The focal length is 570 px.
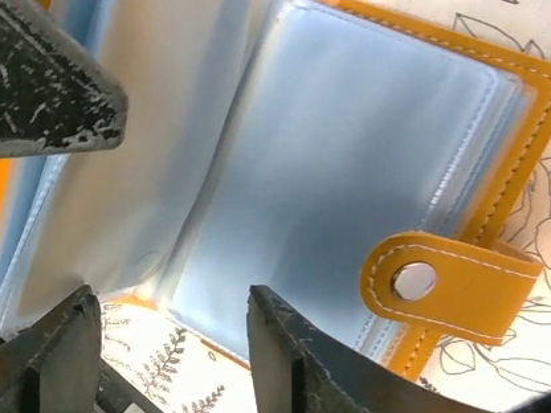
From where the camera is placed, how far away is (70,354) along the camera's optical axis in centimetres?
10.6

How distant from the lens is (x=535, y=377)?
0.504ft

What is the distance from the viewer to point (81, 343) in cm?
11.7

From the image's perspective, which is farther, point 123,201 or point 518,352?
point 518,352

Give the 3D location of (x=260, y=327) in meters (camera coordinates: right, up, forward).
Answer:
(-0.004, -0.028, 0.131)

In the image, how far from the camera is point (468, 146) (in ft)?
0.461

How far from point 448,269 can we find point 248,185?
53 mm

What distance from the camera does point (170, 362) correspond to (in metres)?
0.181

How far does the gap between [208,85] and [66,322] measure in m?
0.065

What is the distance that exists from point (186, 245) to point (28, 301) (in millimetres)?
54

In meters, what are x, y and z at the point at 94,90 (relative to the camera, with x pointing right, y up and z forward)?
(-0.032, 0.020, 0.098)

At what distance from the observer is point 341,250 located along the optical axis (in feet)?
0.491

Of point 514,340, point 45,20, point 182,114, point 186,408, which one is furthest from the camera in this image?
point 186,408

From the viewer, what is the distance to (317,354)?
0.098m

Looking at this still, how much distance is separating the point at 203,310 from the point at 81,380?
5.2 cm

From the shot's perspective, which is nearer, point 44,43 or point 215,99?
point 44,43

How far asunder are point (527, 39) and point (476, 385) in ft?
0.284

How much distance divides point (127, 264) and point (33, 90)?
2.42 inches

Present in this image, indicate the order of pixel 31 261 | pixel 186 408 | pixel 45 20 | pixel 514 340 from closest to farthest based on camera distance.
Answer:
1. pixel 45 20
2. pixel 31 261
3. pixel 514 340
4. pixel 186 408

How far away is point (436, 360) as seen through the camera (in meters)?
0.159

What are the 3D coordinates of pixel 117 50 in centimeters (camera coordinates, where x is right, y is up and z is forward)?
(-3.0, 3.0, 10.7)

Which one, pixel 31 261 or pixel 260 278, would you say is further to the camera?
pixel 260 278

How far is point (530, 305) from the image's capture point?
15.2 centimetres
